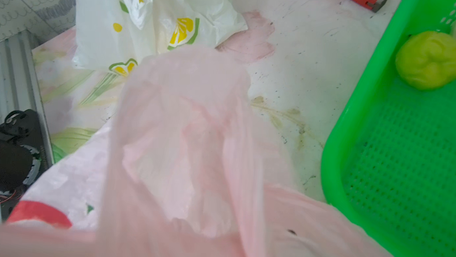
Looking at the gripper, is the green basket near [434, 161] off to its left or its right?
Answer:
right
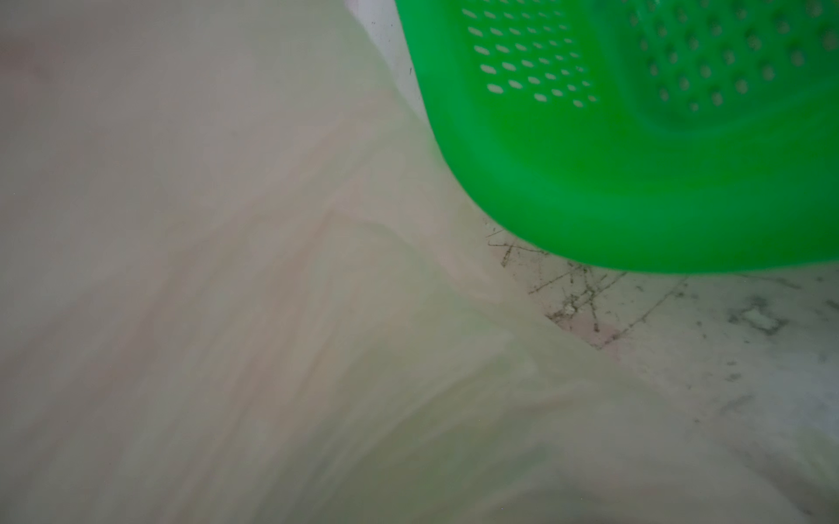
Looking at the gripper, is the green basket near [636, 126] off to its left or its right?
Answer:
right
